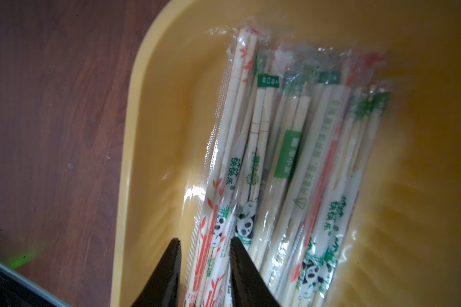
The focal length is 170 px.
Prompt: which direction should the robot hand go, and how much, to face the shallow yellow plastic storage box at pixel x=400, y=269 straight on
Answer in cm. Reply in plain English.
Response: Shift it 10.4 centimetres to the right and 0.8 centimetres down.

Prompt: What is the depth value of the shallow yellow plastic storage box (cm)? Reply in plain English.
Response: Looks like 9.4 centimetres.

